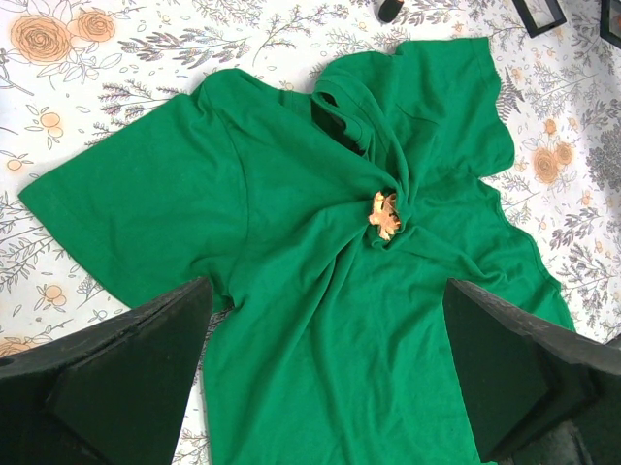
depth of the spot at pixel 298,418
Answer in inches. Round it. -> Maybe 14 inches.
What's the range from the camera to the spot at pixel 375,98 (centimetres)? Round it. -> Roughly 41 centimetres from the viewpoint.
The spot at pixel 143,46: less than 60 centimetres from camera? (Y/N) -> Y
